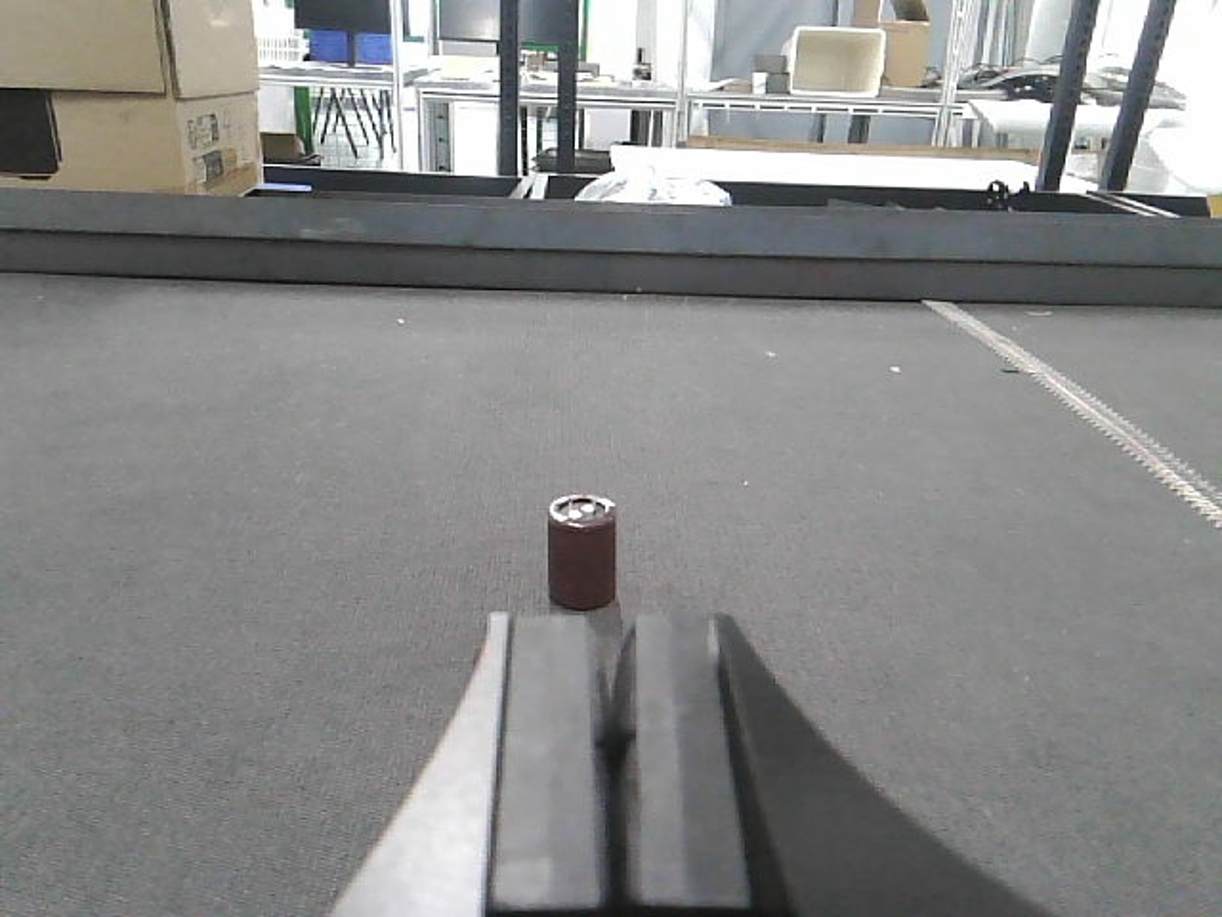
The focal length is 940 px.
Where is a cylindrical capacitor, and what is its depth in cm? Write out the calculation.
Pixel: (583, 549)
Edge pixels: (548, 553), (615, 553)
Span in pixels = 615 − 548 = 67 px
Actual span ≈ 2.9 cm
Depth = focal length × actual span / span in pixels = 940 × 2.9 / 67 = 40.7 cm
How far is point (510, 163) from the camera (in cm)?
186.2
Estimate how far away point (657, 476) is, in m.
0.537
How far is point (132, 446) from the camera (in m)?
0.548
